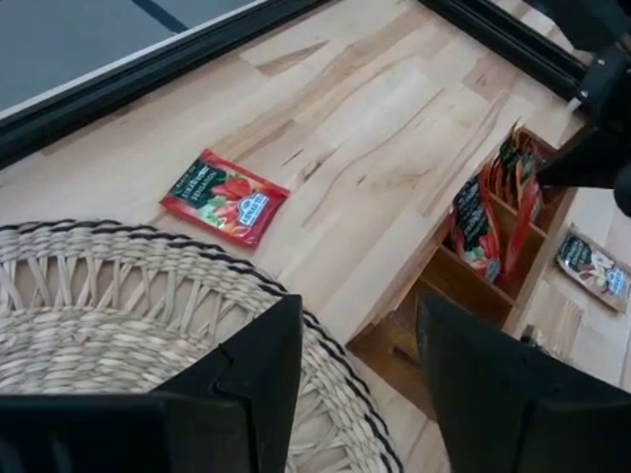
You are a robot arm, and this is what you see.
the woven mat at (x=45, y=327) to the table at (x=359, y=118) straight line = 30.8 centimeters
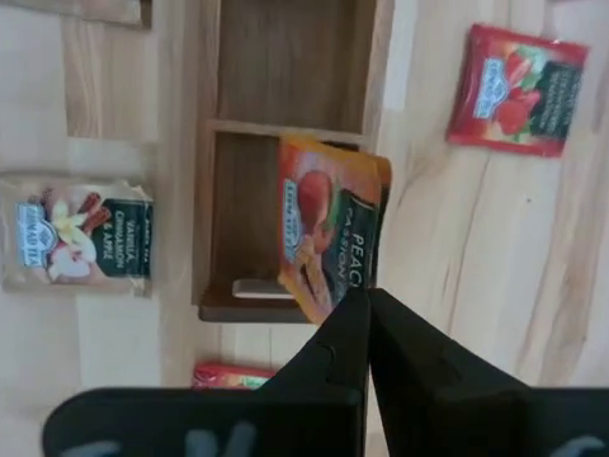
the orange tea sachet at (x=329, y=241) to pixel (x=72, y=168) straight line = 15.6 centimeters
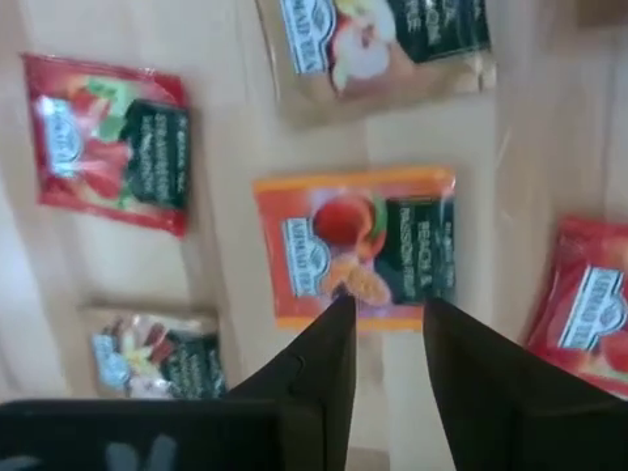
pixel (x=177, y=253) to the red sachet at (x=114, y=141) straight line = 5.2 centimeters
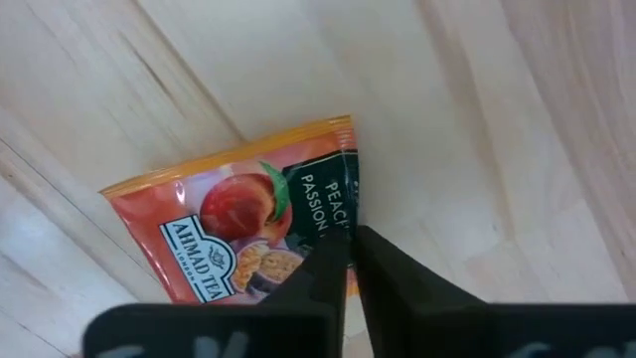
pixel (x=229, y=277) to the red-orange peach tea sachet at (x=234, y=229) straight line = 1.8 centimeters
